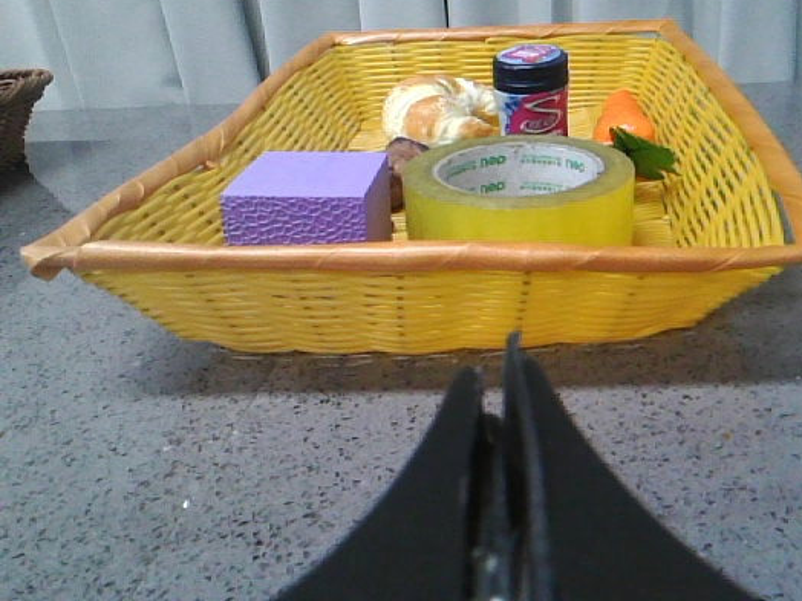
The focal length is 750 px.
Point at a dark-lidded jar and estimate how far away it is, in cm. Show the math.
Pixel: (533, 92)
Edges: (495, 90), (567, 90)
Size in pixels = 567 − 495 = 72 px
Physical size ≈ 4.4 cm
Depth = focal length × physical size ÷ size in pixels = 750 × 4.4 ÷ 72 = 45.8 cm
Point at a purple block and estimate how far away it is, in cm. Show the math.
Pixel: (306, 196)
Edges: (221, 198), (389, 198)
Size in pixels = 389 − 221 = 168 px
Physical size ≈ 7.4 cm
Depth = focal length × physical size ÷ size in pixels = 750 × 7.4 ÷ 168 = 33.0 cm
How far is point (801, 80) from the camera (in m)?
0.738
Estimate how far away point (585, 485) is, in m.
0.079
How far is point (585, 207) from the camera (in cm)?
31.7
